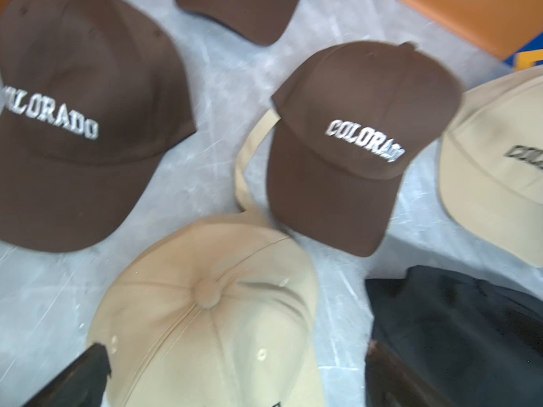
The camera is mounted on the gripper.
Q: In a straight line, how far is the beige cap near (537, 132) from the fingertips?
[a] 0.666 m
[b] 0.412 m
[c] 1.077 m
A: b
